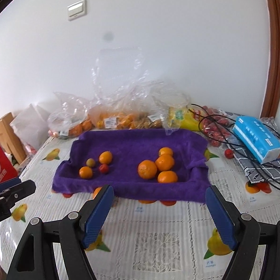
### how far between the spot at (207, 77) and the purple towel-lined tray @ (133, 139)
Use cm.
About 36.5 centimetres apart.

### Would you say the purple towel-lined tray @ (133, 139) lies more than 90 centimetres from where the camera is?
Nope.

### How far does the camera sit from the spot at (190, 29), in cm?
It's 38.7 centimetres away.

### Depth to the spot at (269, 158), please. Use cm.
Roughly 27.1 centimetres.

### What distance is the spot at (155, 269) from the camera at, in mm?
Around 158 millimetres.

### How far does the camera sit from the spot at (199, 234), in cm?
Around 20.0 centimetres.

